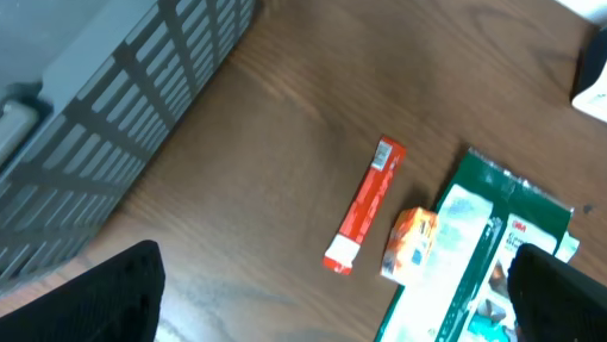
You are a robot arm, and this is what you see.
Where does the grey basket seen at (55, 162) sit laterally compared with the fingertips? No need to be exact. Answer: 15 cm to the left.
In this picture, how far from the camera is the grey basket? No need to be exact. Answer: Approximately 21 cm.
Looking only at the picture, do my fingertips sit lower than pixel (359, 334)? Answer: No.
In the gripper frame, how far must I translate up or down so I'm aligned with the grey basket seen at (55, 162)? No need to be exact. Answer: 4 cm down.
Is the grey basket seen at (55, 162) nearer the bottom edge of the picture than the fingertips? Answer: No.
